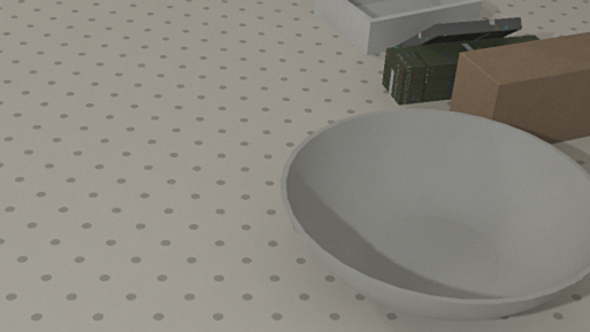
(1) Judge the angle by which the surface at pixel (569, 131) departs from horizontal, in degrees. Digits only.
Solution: 90
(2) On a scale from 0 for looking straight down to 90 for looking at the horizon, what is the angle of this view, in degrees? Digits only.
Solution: 56
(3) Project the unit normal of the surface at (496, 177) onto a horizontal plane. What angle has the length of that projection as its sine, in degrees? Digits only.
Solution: 49
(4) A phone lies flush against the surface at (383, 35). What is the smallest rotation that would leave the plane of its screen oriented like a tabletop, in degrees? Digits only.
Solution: 90
